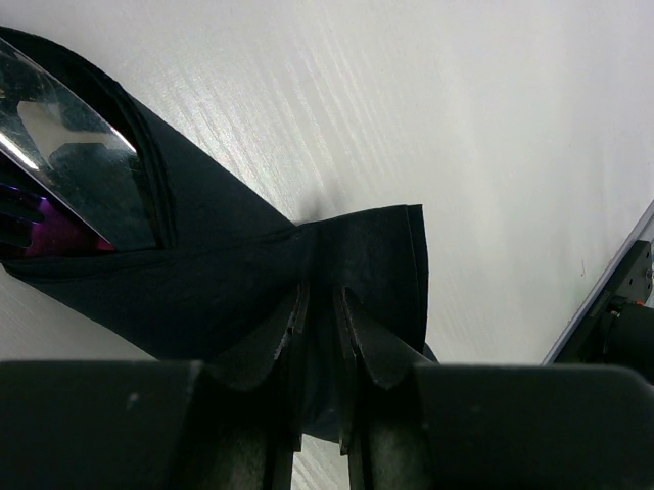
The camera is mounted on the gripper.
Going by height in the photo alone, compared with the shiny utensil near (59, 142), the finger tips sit lower.
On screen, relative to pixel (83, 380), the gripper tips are higher.
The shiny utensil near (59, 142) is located 9.2 cm from the end effector's fingertips.
